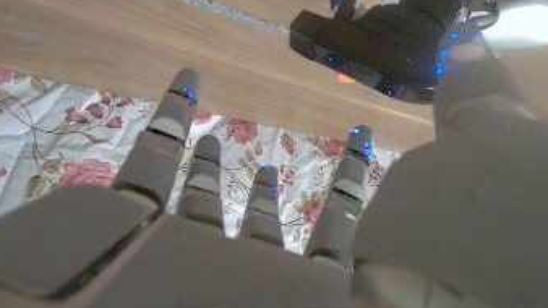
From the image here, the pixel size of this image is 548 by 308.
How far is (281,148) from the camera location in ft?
2.379

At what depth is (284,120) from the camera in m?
0.711

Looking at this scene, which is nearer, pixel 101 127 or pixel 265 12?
pixel 265 12

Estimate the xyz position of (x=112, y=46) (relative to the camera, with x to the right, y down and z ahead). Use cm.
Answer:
(-19.8, -12.4, 47.5)

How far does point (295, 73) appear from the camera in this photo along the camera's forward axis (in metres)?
0.542

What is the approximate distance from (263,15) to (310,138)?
38.6cm

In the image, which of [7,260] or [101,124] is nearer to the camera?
[7,260]

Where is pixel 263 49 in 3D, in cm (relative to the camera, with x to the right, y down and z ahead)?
(-1.1, -12.8, 48.5)

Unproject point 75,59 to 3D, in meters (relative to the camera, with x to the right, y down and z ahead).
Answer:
(-0.255, -0.114, 0.502)

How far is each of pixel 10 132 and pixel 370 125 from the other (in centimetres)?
59.4

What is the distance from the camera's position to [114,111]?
589mm

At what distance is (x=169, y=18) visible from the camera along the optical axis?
16.74 inches

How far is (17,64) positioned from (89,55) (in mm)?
100

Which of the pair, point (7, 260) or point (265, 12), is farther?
point (265, 12)

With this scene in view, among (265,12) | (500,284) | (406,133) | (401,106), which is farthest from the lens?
(406,133)

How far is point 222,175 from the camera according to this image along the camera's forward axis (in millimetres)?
641

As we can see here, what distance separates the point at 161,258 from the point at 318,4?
38.6cm

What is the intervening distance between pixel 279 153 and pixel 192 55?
0.915ft

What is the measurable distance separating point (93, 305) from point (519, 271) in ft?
0.198

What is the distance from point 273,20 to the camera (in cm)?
42.9

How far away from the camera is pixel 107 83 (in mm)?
559

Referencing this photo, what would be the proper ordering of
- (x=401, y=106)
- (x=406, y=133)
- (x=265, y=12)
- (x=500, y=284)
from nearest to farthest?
(x=500, y=284) → (x=265, y=12) → (x=401, y=106) → (x=406, y=133)

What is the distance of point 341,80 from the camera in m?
0.562
